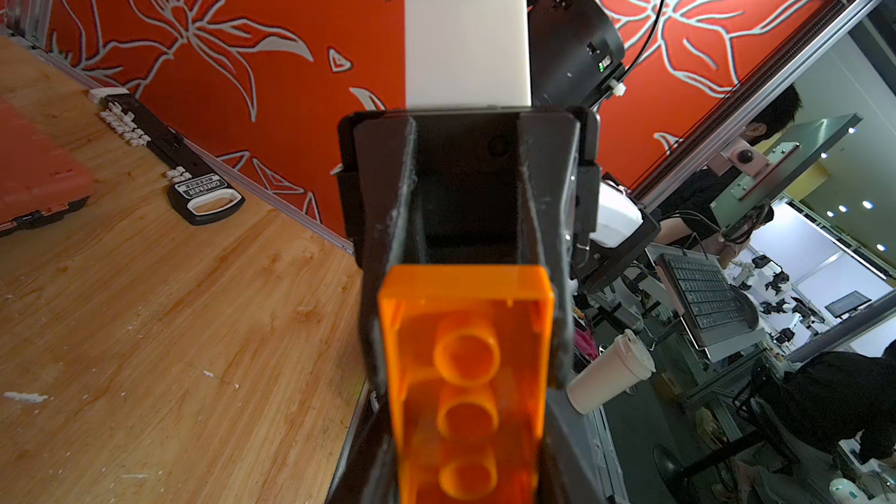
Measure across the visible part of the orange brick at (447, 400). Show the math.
Actual span ≈ 3.1 cm
Edges: (389, 400), (544, 402)
Span in pixels = √((544 - 389)² + (402 - 400)²) = 155 px
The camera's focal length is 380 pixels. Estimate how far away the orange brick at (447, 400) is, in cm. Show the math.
Depth = focal length × actual span / span in pixels = 380 × 3.1 / 155 = 7.6 cm
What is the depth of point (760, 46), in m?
0.62
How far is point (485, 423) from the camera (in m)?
0.08
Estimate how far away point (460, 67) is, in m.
0.14
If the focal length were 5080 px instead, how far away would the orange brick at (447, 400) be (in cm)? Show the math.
Depth = focal length × actual span / span in pixels = 5080 × 3.1 / 155 = 101.6 cm
